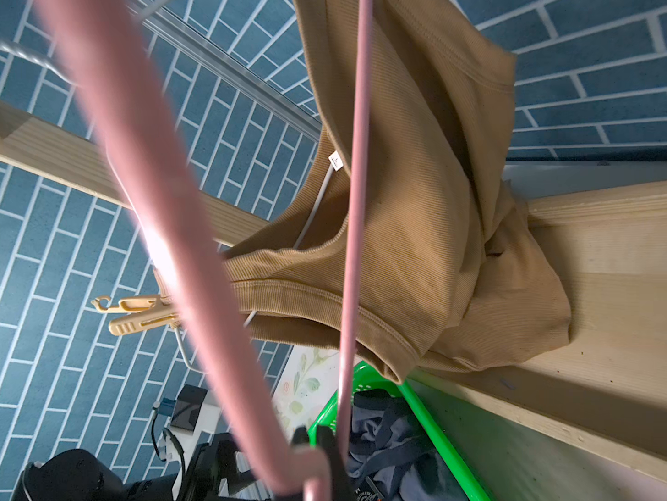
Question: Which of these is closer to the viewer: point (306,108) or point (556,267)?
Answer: Point (556,267).

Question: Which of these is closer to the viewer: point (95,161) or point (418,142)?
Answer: Point (418,142).

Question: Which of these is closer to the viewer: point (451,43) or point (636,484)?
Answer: Point (451,43).

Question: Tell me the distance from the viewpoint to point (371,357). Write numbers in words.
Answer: Two hundred seventy-eight millimetres.

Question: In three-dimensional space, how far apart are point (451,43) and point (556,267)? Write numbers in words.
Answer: Two hundred ninety-four millimetres.

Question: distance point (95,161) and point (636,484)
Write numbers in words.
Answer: Five hundred eighty-five millimetres.

